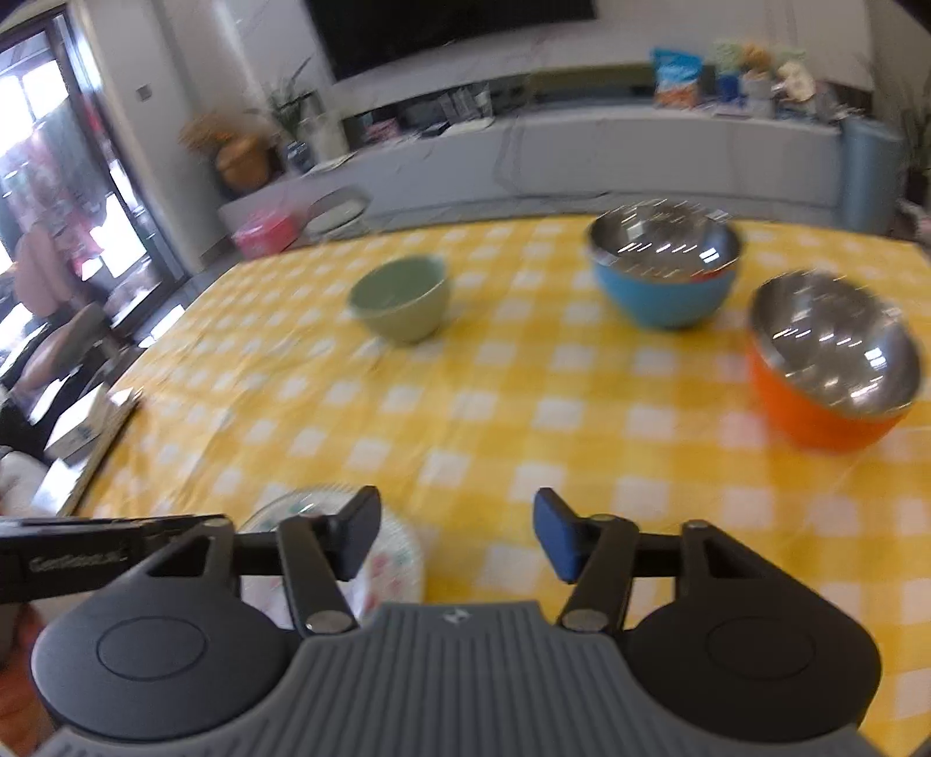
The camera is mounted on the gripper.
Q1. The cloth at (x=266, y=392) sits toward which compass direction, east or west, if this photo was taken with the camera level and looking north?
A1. west

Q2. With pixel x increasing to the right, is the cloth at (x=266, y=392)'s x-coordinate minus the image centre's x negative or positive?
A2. negative

